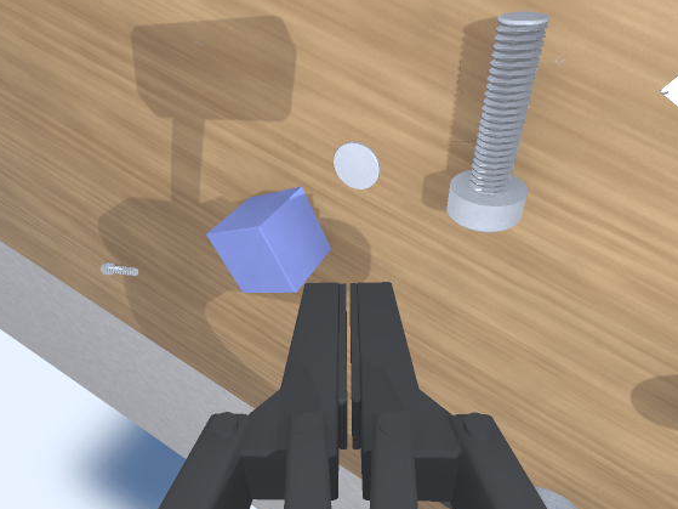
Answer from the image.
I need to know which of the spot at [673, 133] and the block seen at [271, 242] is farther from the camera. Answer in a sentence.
Given the spot at [673, 133] and the block seen at [271, 242], the farther one from the lens is the block seen at [271, 242].

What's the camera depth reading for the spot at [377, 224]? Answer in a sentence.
The depth at the spot at [377, 224] is 22.9cm.

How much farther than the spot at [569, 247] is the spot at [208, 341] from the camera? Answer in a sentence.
The spot at [208, 341] is more remote from the camera than the spot at [569, 247] by 23.8cm.

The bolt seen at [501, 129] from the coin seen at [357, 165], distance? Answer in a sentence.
A straight line from the bolt seen at [501, 129] to the coin seen at [357, 165] would be 7.8cm long.

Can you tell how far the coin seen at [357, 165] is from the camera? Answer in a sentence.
Along the camera's viewing axis, the coin seen at [357, 165] is 21.0cm out.

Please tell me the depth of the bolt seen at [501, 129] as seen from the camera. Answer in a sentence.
The bolt seen at [501, 129] appears at a camera distance of 14.9cm.

